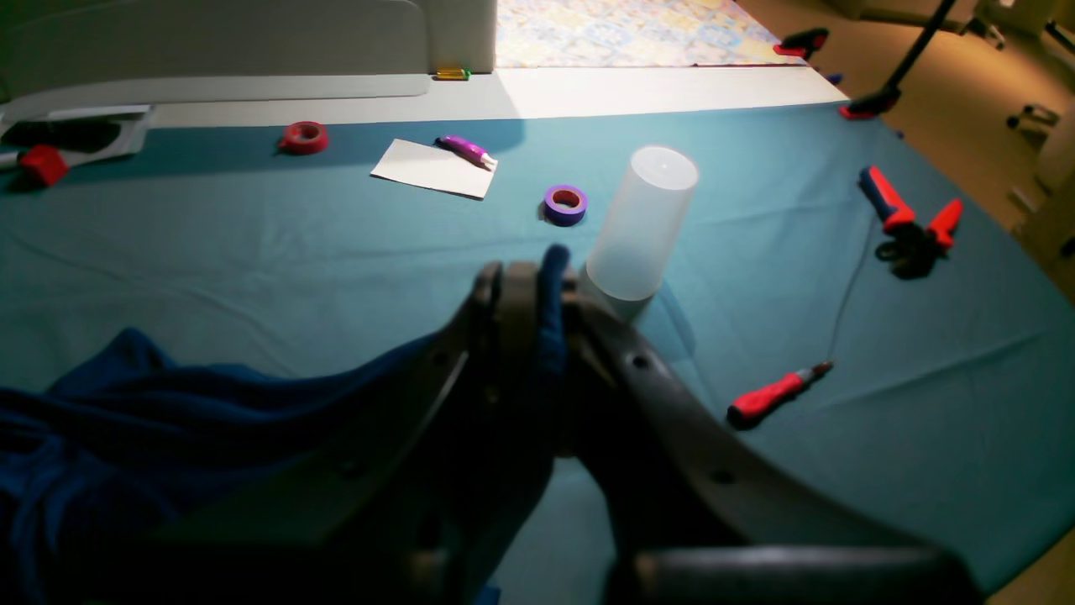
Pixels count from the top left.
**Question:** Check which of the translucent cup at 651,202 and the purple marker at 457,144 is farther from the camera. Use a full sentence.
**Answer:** When the translucent cup at 651,202 and the purple marker at 457,144 are compared by camera distance, the farther is the purple marker.

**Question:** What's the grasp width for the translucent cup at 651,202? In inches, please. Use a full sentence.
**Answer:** Measured across, the translucent cup at 651,202 comes to 2.6 inches.

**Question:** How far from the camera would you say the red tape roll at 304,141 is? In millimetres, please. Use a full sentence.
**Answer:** The distance between the lens and the red tape roll at 304,141 is 529 millimetres.

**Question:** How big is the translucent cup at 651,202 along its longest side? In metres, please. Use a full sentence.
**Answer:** The maximum extent of the translucent cup at 651,202 is roughly 0.146 metres.

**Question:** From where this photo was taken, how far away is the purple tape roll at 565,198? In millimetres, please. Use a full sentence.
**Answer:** Seen from the camera, the purple tape roll at 565,198 lies at a depth of 539 millimetres.

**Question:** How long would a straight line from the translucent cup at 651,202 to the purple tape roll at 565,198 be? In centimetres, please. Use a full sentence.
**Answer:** In the real scene, the translucent cup at 651,202 and the purple tape roll at 565,198 are separated by 16.8 centimetres, point to point.

